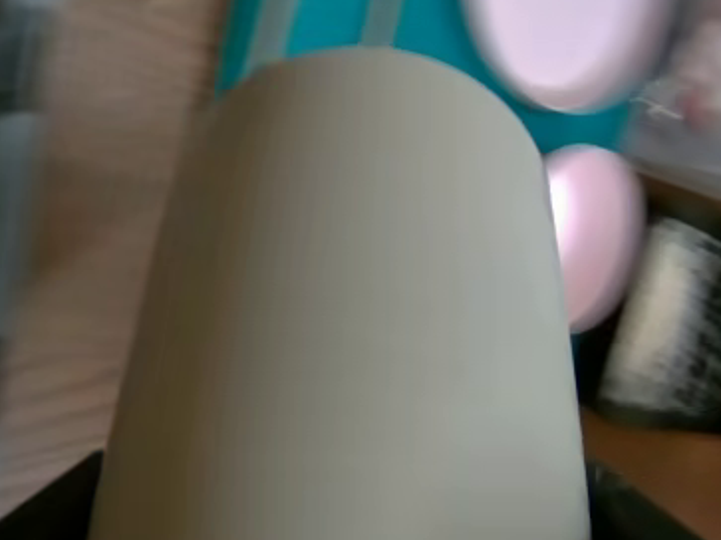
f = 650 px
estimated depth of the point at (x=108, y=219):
0.30 m
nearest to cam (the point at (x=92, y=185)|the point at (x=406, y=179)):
the point at (x=406, y=179)
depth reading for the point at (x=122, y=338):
0.31 m
